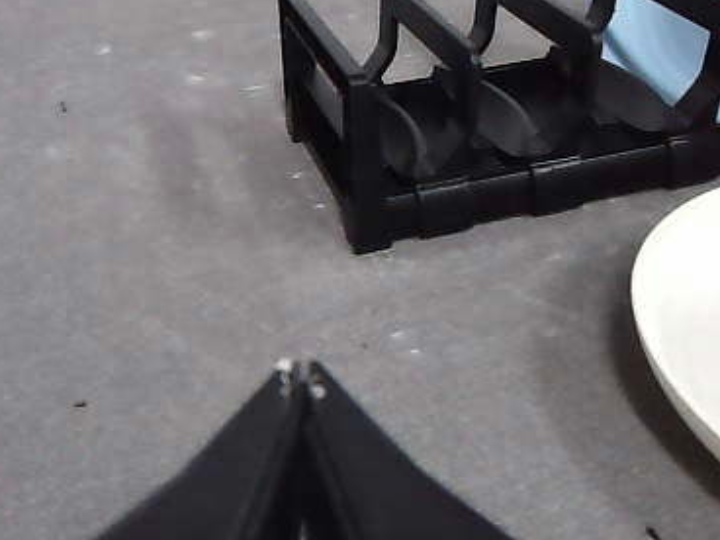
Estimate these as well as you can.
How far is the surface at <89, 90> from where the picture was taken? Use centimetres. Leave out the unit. 50.9
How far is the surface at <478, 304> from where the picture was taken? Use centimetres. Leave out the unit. 34.2
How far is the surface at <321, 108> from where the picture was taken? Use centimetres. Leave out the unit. 39.6
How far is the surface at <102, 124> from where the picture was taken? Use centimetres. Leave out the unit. 47.2
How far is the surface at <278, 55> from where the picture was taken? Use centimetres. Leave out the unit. 54.8
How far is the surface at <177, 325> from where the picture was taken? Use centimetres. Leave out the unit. 33.4
